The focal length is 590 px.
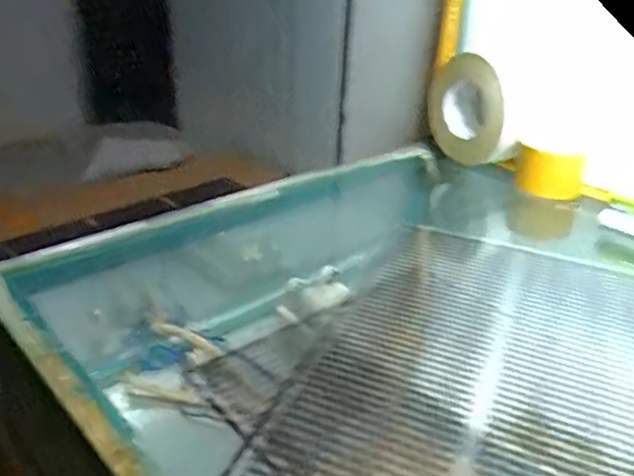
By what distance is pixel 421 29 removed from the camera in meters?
1.094

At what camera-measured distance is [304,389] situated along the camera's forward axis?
38.2cm

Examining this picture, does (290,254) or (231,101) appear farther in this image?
(231,101)

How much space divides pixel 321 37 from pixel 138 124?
0.403 meters

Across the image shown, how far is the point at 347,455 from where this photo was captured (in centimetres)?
34.0

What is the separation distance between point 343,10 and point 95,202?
662 mm

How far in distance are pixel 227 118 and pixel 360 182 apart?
49.7cm

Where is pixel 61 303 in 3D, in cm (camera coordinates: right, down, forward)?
(-24.9, 6.4, 57.8)

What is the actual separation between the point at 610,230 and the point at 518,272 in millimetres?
200

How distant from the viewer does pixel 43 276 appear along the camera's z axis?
0.539m

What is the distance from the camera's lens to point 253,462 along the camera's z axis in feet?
1.098

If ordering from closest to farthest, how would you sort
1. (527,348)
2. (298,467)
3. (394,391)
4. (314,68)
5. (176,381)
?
1. (298,467)
2. (394,391)
3. (527,348)
4. (176,381)
5. (314,68)

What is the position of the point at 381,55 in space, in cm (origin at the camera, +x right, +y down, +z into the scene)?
(12.2, -34.2, 111.0)

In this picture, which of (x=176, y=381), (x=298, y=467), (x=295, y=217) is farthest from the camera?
(x=295, y=217)

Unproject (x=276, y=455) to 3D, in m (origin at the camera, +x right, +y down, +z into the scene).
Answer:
(-0.023, 0.124, 0.339)

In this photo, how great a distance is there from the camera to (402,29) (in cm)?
108.8

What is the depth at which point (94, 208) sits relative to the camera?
1307mm

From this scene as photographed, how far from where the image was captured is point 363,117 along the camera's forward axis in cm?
118.8

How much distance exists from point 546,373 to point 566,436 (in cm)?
6.1

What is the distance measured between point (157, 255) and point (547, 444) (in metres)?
0.422

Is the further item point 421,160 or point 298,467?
point 421,160

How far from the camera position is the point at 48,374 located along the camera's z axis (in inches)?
15.63

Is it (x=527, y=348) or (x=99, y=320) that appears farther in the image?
(x=99, y=320)
